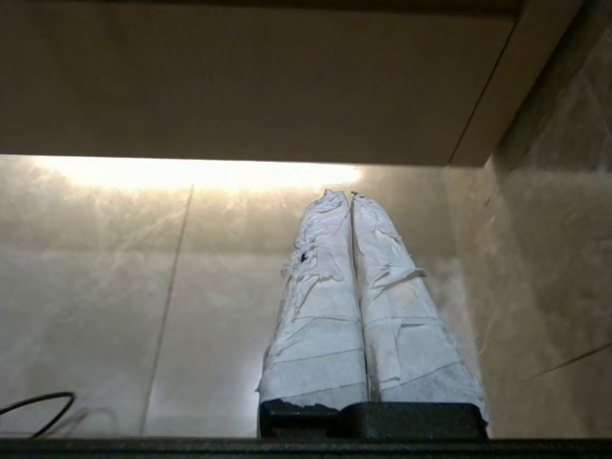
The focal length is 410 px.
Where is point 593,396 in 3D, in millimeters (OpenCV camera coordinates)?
(322, 187, 449)

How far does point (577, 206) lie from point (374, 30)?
0.318 meters

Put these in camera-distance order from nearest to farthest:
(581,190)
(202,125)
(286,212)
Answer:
1. (581,190)
2. (202,125)
3. (286,212)

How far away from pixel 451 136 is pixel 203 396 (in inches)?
23.32

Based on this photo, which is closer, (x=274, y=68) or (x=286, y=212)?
(x=274, y=68)

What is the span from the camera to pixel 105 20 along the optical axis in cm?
47.9

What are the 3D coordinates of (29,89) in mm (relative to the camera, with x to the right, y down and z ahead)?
(-382, -194, 570)

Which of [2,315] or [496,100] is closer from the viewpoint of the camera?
[496,100]

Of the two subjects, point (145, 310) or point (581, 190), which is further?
point (145, 310)

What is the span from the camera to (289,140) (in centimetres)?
64.8

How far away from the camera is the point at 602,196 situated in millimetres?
438

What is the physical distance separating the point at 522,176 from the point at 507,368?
0.301 meters

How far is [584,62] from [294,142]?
0.392 metres

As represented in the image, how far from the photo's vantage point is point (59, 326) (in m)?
0.755

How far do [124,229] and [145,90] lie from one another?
38.2 cm

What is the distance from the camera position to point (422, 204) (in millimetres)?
924

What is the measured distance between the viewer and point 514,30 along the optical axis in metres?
0.478

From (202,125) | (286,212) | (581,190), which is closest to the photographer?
(581,190)

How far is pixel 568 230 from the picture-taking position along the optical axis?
494 mm

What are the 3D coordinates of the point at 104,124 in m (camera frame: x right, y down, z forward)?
(-0.305, -0.159, 0.626)

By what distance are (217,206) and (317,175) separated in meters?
0.237

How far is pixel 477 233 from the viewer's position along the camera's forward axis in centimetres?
76.4

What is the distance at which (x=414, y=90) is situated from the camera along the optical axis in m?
0.559
